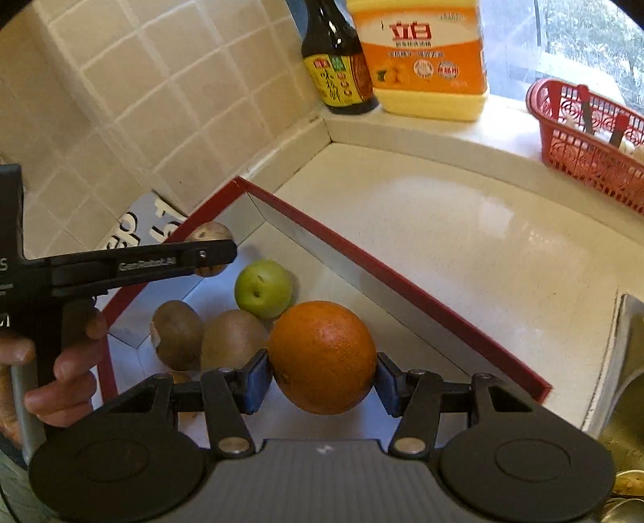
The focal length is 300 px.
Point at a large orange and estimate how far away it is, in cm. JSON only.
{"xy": [322, 356], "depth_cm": 11.4}
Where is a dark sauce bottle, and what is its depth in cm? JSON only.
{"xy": [338, 68], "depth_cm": 30.5}
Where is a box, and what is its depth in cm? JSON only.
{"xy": [403, 282], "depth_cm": 15.5}
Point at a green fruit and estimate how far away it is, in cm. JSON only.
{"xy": [264, 288], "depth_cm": 22.0}
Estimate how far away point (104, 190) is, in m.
0.379
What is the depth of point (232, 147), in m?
0.333
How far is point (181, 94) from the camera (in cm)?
25.2
